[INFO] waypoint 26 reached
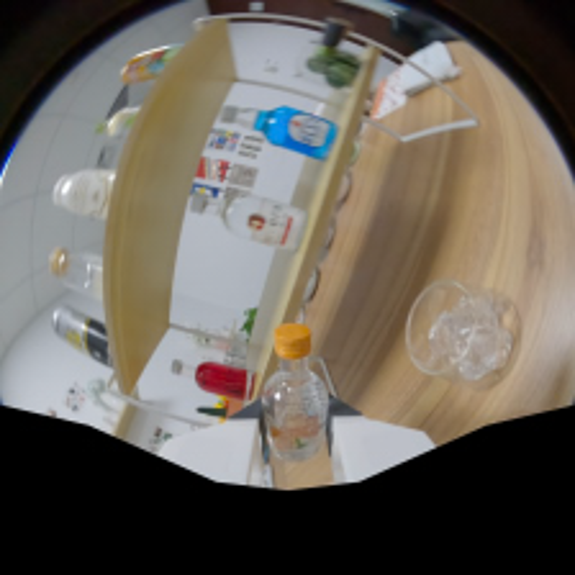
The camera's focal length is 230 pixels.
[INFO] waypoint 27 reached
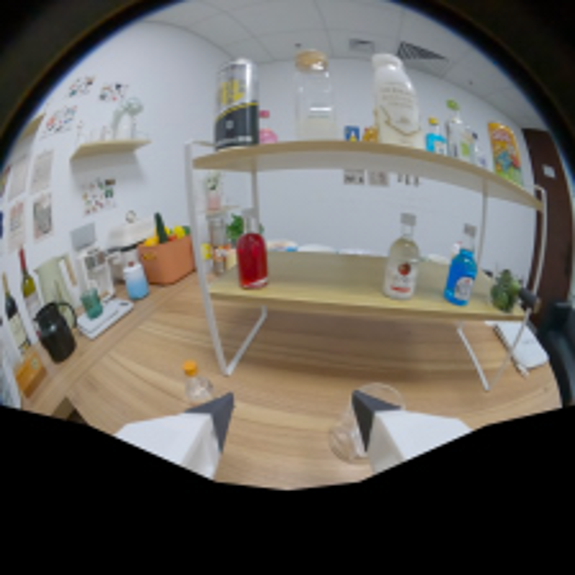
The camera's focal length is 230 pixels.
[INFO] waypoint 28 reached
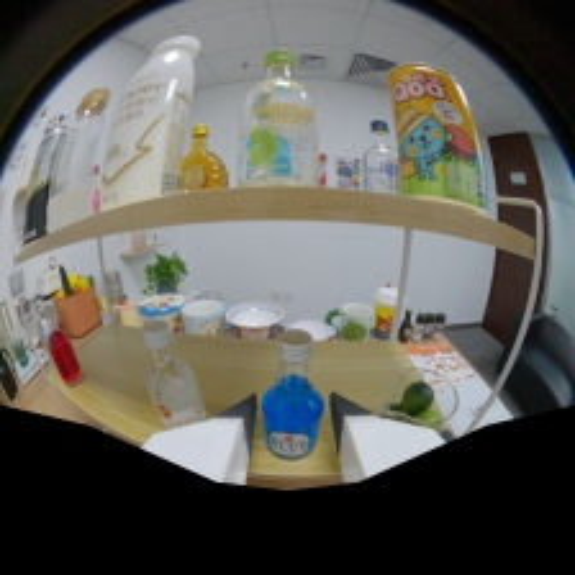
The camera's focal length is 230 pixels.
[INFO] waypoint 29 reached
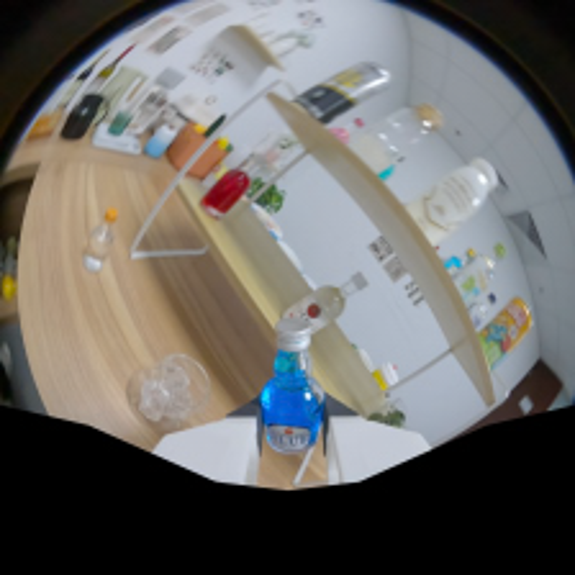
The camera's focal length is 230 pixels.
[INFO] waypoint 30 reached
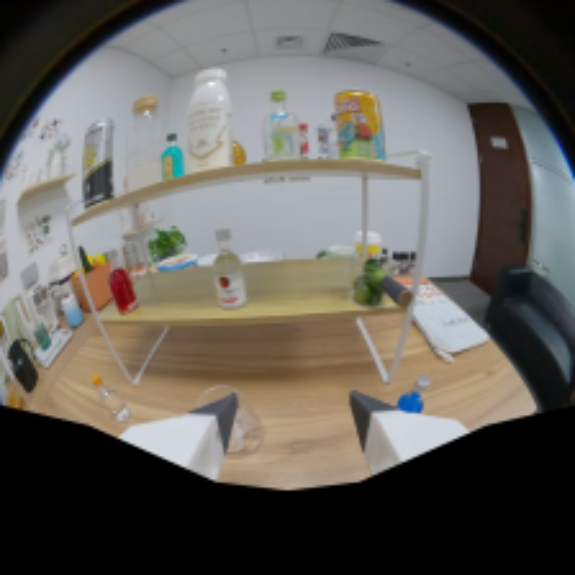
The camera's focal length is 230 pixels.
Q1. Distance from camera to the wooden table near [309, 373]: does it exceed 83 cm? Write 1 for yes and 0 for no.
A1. 0

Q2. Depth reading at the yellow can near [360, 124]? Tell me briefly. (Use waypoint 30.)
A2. Somewhere near 17.8 cm.

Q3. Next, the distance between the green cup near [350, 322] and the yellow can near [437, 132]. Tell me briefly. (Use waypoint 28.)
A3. Close to 51.7 cm.

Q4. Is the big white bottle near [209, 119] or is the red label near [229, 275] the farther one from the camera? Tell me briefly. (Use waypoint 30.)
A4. The red label is deeper.

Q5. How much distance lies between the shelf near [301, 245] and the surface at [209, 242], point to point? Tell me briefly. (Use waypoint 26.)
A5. Just about 194.0 cm.

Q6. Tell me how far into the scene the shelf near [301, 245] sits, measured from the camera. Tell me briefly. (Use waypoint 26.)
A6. Approximately 17.9 cm.

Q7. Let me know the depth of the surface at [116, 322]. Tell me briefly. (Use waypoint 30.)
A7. 26.8 cm.

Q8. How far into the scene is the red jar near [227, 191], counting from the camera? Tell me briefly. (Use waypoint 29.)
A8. 24.7 cm from the camera.

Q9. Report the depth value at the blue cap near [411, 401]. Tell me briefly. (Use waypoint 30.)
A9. The camera is 22.8 cm from the blue cap near [411, 401].

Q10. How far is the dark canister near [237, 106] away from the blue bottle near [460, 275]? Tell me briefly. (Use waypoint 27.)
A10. Best guess: 32.2 cm.

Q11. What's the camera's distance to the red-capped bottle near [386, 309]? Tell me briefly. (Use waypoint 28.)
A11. Roughly 53.9 cm.

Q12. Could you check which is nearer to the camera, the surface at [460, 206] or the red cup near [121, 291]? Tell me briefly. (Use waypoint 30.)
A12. The red cup near [121, 291].

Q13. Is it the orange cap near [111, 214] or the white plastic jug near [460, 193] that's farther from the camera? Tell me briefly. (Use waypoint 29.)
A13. The orange cap is deeper.

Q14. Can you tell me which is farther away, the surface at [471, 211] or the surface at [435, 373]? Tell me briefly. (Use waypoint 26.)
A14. I think the surface at [471, 211].

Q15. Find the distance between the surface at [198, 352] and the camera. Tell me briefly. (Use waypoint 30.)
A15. Depth: 43.8 cm.

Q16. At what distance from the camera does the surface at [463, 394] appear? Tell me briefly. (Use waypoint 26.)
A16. I'd say 13.4 cm.

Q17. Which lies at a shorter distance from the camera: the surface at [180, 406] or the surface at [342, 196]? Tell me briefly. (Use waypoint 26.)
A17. Closer: the surface at [342, 196]

